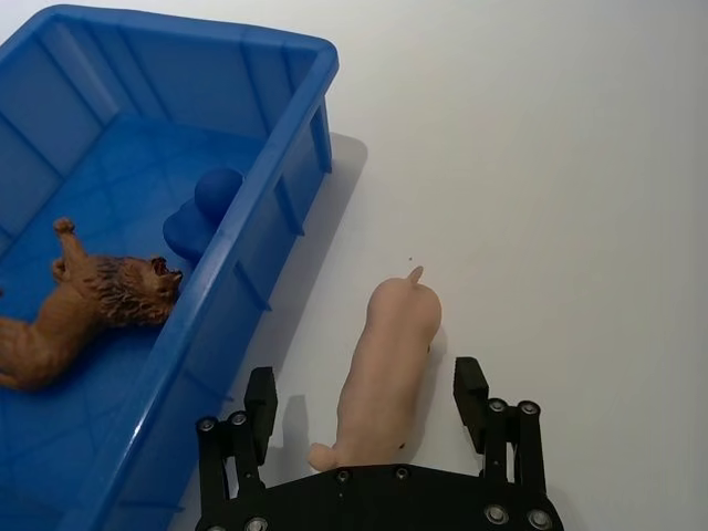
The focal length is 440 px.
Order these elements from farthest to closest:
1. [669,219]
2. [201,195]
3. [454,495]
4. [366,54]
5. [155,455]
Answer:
[366,54] > [669,219] > [201,195] > [155,455] > [454,495]

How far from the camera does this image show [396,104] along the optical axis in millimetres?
290

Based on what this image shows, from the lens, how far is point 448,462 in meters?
0.18

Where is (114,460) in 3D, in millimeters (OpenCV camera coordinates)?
(-69, 56, 125)

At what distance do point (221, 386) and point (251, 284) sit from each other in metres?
0.05

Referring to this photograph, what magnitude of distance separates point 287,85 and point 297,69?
0.044ft

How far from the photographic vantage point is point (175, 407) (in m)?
0.15

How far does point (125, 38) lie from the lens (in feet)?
0.79

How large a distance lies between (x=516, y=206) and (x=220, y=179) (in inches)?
6.24

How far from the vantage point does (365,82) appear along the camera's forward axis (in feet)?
1.00

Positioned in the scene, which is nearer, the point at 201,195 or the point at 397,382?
the point at 397,382

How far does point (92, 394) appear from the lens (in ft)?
0.67

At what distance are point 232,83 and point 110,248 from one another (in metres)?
0.12

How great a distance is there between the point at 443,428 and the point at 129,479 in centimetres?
12.2

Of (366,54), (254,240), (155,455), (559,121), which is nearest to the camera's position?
(155,455)

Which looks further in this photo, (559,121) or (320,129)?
(559,121)

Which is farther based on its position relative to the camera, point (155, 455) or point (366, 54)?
point (366, 54)

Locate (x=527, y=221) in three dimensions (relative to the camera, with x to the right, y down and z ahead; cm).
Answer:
(9.6, -2.4, 23.7)

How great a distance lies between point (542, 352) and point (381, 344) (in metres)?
0.09

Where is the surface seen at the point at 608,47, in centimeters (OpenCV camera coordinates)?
(18.1, -15.4, 30.3)

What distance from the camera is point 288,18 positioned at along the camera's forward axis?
34.8 centimetres

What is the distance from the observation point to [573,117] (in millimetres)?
273

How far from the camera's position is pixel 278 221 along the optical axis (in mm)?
208
